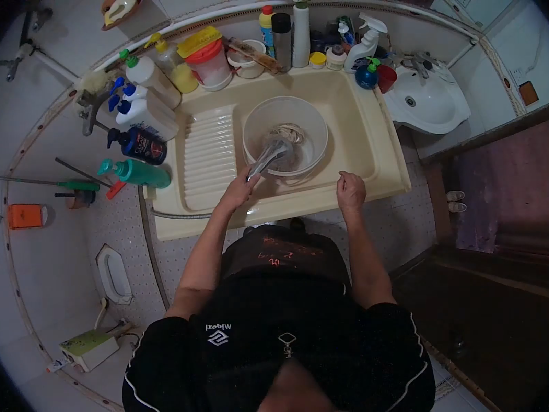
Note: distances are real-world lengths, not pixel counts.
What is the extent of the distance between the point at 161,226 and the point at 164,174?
164 mm

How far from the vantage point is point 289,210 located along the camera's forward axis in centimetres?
67.4

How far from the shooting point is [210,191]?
652mm

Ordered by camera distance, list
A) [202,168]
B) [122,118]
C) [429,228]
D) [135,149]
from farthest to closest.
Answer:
[429,228], [202,168], [135,149], [122,118]

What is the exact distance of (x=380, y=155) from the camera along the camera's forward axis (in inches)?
22.71

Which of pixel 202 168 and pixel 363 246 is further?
pixel 202 168

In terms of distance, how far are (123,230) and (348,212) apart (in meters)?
1.56

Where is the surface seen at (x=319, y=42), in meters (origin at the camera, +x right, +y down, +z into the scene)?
(0.134, -0.501, 0.492)

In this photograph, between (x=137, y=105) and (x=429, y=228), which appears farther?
(x=429, y=228)

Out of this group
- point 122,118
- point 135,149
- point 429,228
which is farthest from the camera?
point 429,228

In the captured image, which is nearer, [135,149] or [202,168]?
[135,149]

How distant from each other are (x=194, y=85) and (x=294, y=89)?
0.39 meters

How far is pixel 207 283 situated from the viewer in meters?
0.38

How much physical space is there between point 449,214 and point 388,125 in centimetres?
131.4

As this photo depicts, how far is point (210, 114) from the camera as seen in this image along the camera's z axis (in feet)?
2.28

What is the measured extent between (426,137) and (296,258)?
1.31m

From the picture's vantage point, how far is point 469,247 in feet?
4.13

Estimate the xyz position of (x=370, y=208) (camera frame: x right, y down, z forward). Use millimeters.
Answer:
(631, 17, 1291)

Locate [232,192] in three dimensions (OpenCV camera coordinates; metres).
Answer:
(-0.100, -0.033, 0.493)

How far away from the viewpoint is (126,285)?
1249mm

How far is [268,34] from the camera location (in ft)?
1.51

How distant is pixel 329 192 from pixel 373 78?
42.1cm

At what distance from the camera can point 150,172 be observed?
0.53 m
